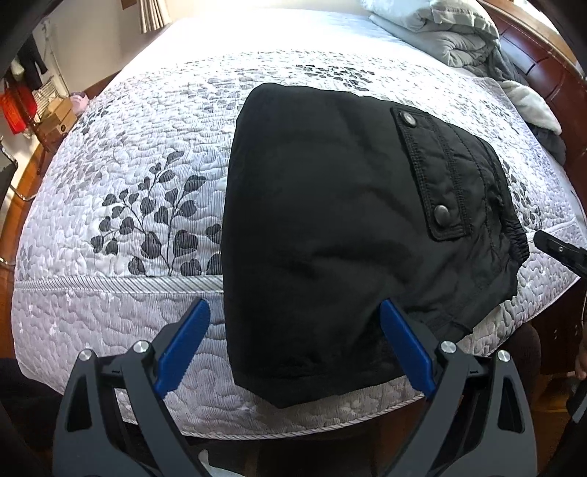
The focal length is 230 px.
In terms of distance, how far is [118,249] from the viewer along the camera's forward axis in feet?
0.63

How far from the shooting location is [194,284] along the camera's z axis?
0.19m

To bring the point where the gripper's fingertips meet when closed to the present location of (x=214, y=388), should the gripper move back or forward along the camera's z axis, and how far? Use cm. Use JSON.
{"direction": "forward", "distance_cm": 2.1}

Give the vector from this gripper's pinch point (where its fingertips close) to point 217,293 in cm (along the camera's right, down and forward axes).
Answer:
(-6.9, 1.2, 6.0)

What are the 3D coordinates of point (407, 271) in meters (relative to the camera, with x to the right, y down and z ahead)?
(0.069, 0.019, 0.127)

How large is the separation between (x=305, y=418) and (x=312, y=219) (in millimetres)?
166

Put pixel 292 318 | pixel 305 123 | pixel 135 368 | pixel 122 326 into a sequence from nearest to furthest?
pixel 135 368 → pixel 292 318 → pixel 305 123 → pixel 122 326

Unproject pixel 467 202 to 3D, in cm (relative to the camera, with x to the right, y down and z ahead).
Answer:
(14.7, -3.3, 14.9)

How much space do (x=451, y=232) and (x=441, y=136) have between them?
9.1 centimetres

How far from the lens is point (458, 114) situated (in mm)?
360

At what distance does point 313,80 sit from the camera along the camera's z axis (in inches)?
14.14

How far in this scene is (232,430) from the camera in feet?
0.46

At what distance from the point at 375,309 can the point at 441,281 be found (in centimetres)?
5.9

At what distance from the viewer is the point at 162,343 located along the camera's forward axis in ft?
0.23

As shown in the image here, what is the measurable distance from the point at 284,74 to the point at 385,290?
1.473 feet

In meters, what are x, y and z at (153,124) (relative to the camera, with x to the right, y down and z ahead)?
(-0.233, -0.192, 0.280)

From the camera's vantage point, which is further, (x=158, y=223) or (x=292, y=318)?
(x=158, y=223)

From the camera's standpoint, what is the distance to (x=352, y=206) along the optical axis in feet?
0.42

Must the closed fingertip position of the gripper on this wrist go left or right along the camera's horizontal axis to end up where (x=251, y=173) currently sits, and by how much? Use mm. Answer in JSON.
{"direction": "left", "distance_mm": 27}

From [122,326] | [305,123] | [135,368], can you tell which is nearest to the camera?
[135,368]

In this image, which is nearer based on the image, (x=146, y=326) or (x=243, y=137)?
(x=243, y=137)

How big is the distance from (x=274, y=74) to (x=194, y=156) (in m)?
0.28

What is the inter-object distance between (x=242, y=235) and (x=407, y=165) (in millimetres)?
125

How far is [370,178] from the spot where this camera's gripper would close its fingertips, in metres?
0.09

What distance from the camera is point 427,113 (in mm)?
164

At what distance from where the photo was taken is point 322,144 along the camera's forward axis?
13.9cm

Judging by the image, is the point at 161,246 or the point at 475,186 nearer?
the point at 475,186
